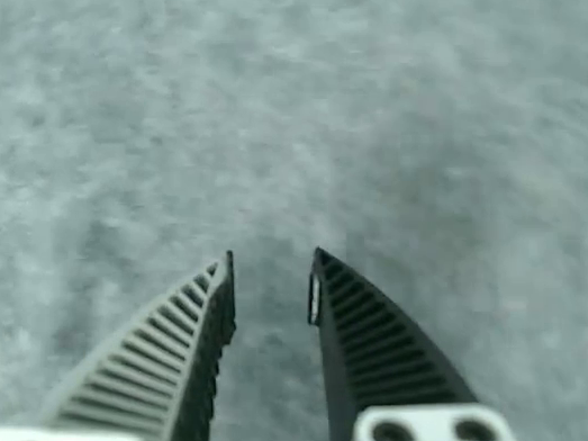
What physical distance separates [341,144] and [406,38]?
0.040m

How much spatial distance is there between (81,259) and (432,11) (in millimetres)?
126

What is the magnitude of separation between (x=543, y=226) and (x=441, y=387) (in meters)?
0.090

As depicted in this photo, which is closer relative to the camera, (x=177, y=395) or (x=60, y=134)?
(x=177, y=395)

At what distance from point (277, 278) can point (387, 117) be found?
0.190ft

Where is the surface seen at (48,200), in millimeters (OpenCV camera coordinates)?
(-64, -5, 133)

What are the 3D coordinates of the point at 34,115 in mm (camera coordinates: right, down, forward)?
(-69, -28, 135)

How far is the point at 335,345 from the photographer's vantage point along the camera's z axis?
10.1 centimetres

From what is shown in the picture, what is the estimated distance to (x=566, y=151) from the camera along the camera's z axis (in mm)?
160

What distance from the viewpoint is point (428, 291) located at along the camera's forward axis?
5.80 inches

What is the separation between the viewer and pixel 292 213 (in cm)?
14.3

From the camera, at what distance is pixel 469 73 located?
0.157 meters

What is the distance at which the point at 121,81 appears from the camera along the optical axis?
0.456 ft

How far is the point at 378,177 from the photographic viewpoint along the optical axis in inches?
5.85

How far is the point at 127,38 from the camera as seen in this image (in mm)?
140

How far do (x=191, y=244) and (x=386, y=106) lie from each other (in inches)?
2.76

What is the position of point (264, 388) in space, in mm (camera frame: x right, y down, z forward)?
(-8, 45, 137)

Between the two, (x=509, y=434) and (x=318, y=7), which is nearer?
(x=509, y=434)

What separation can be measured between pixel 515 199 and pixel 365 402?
0.317 feet

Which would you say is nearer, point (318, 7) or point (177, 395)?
point (177, 395)

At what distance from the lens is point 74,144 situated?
135mm
